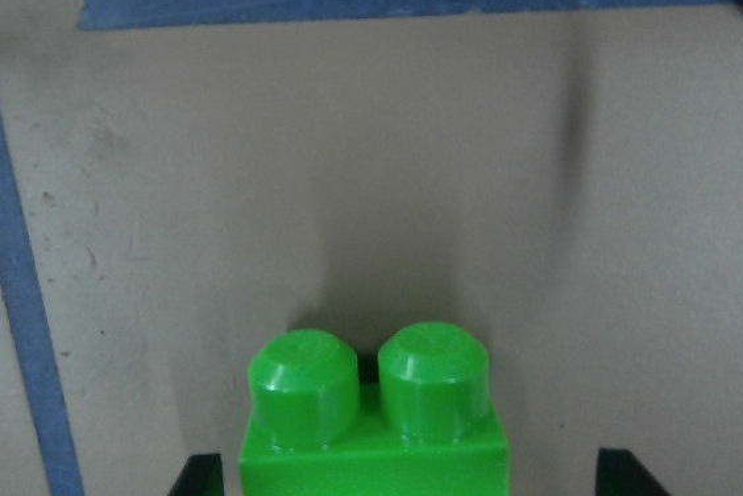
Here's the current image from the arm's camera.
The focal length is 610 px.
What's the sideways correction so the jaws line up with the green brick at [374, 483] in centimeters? left by 0.9
